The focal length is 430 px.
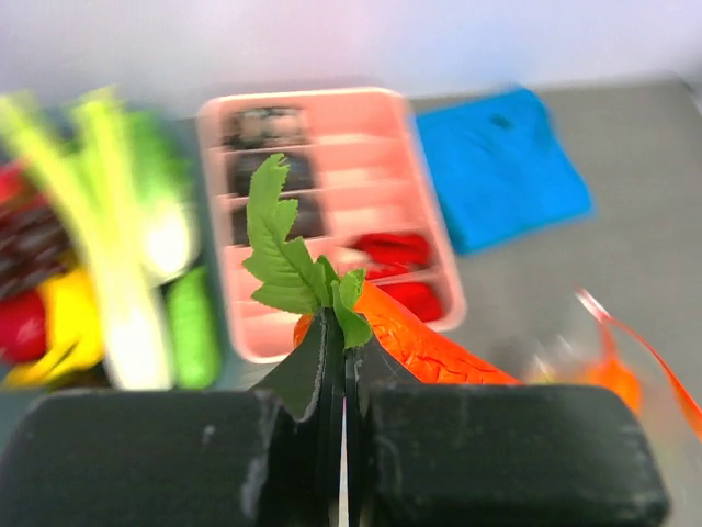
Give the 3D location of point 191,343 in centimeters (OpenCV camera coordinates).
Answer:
(-16.1, 7.7, 43.1)

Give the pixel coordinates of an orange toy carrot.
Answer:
(430,347)

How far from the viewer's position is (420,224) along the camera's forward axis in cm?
50.3

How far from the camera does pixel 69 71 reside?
452 mm

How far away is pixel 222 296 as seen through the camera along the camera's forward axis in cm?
46.6

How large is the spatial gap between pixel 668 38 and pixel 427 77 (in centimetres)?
38.8

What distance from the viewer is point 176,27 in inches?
17.05

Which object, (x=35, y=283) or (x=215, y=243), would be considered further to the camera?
(x=215, y=243)

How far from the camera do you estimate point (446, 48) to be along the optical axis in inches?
21.95

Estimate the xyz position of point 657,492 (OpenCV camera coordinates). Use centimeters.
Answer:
(2.1, 1.6, 2.9)

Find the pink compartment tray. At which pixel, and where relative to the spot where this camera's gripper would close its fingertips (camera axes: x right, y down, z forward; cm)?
[330,110], offset (-2.3, -21.2, 38.6)

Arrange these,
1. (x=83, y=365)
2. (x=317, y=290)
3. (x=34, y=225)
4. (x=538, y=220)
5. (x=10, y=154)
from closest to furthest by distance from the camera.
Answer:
1. (x=317, y=290)
2. (x=34, y=225)
3. (x=83, y=365)
4. (x=10, y=154)
5. (x=538, y=220)

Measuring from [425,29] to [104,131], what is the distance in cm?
37.5

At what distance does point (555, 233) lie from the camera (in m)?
0.610

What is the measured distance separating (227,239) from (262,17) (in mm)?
236

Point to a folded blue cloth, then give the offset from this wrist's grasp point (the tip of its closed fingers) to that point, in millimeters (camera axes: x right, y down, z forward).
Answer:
(510,165), offset (230, -162, 464)

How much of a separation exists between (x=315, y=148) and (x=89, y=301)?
0.287 m

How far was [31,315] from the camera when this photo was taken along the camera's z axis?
38.9cm

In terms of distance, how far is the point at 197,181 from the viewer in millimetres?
482

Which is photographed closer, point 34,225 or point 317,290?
point 317,290
